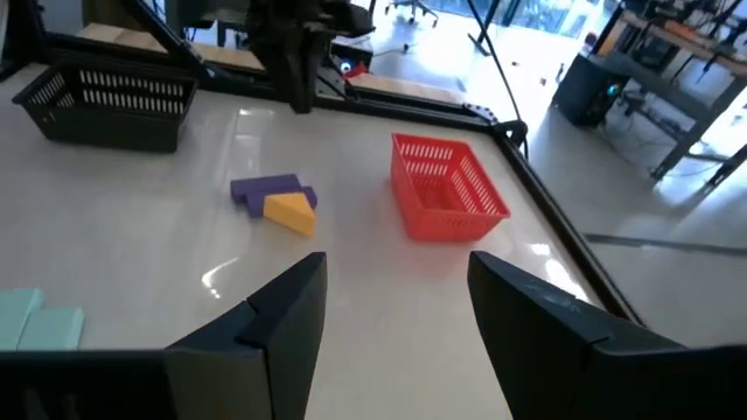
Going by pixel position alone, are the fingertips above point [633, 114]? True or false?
False.
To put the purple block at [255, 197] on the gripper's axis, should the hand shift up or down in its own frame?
down
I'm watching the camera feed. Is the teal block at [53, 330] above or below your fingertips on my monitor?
Below.
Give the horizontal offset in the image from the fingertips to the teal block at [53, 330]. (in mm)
left: 229
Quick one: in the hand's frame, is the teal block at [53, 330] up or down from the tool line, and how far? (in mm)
down: 115
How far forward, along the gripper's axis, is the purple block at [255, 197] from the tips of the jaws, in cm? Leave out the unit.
27.8
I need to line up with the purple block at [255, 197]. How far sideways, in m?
left: 0.132
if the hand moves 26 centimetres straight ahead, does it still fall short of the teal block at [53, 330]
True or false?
False.
